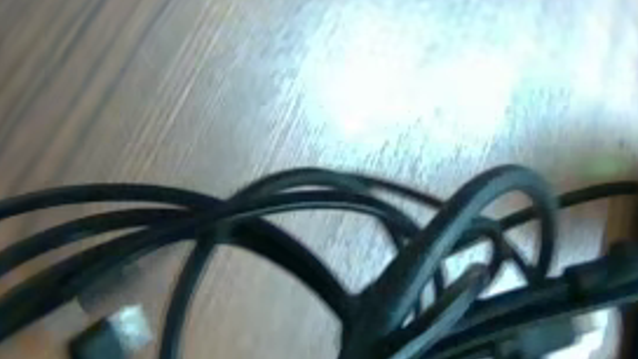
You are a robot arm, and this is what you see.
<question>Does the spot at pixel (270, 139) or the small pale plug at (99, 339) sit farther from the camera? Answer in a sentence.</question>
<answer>Between the spot at pixel (270, 139) and the small pale plug at (99, 339), the object deeper in the scene is the spot at pixel (270, 139).</answer>
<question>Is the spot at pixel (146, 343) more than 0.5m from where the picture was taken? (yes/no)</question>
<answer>No</answer>
